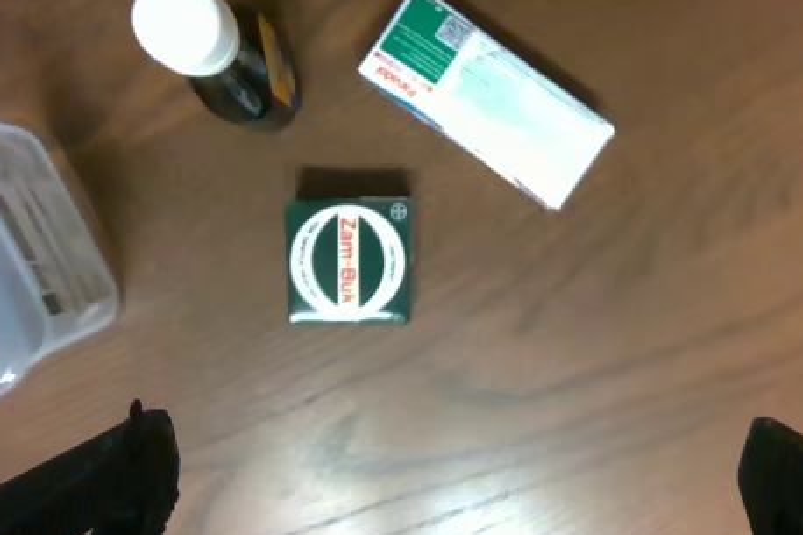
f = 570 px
Relative to my fingers, the white cap at (184, 23) is on my left.
For the fingers to point right at the green-and-white box at (437, 64), the wrist-cam view says move up.
The approach depth from the fingertips to the container at (9, 286) is about 12.0 centimeters.
For the arm to point straight at the white cap at (184, 23), its up/down shift in the gripper's own frame is 6.2 centimeters up.
The forward distance from the fingertips along the tool axis to the green-and-white box at (437, 64) is 21.2 centimeters.
The sideways correction needed to align the end effector with the container at (9, 286) is 17.5 centimeters to the left.
